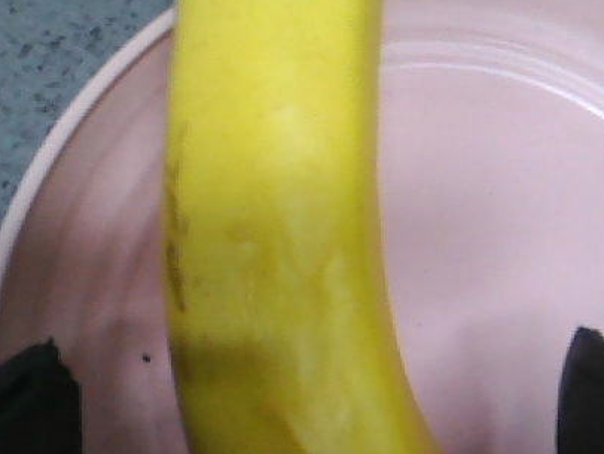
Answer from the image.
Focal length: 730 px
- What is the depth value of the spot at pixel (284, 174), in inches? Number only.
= 4.5
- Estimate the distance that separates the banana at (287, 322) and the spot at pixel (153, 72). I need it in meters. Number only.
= 0.067
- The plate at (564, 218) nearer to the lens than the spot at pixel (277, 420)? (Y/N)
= N
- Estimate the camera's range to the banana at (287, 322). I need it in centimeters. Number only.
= 11.0
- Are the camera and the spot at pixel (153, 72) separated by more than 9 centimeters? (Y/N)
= Y
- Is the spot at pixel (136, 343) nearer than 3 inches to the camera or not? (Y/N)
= N
